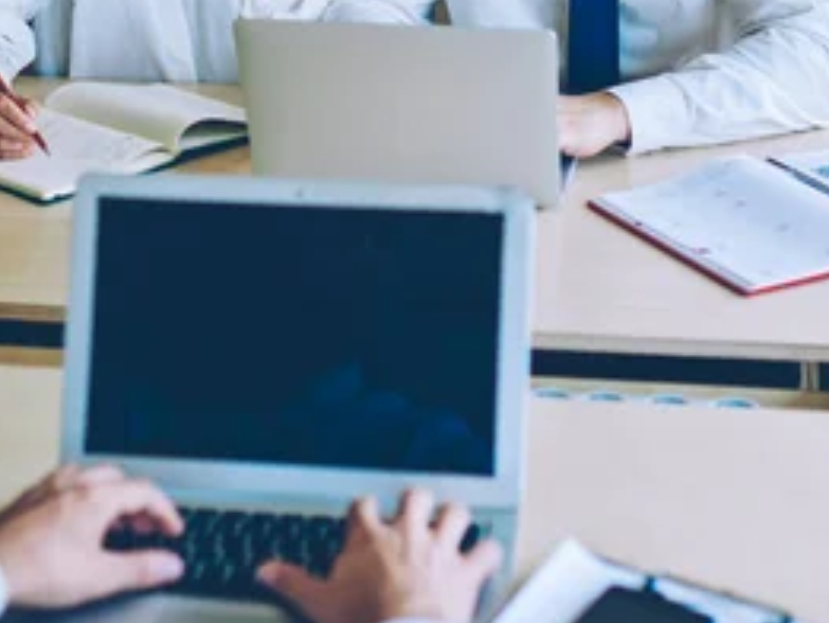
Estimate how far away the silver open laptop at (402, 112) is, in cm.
181.7
